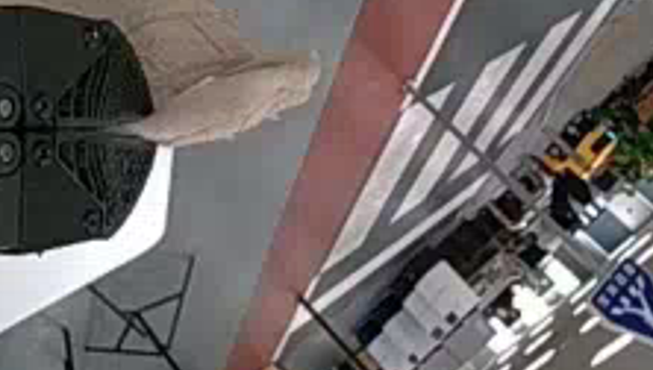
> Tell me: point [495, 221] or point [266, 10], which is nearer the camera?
Point [266, 10] is in front.
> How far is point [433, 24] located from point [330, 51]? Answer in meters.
Just about 0.87m.
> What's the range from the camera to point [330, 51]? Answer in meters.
Estimated at 2.86m.
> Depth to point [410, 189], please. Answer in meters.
5.79m from the camera.
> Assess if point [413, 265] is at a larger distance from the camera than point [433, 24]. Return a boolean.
true
